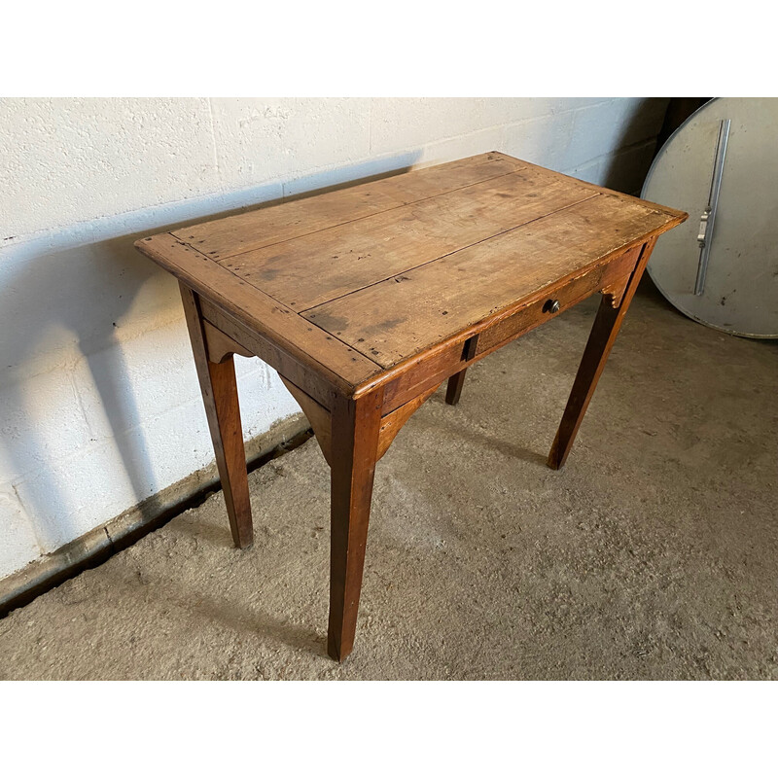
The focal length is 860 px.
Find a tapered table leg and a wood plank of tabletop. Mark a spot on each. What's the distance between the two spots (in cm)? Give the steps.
Tapered table leg: pixel (350, 512), depth ≈ 181.8 cm
Wood plank of tabletop: pixel (484, 278), depth ≈ 185.7 cm
Gap in the image plane ≈ 57.6 cm
Depth gap = 185.7 - 181.8 = 3.9 cm
Total distance = sqrt(gap in the image plane^2 + depth gap^2) = sqrt(57.6^2 + 3.9^2) = 57.7 cm
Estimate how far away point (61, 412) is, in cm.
214.2
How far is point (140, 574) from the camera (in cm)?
236.3
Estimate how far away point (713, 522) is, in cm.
262.5
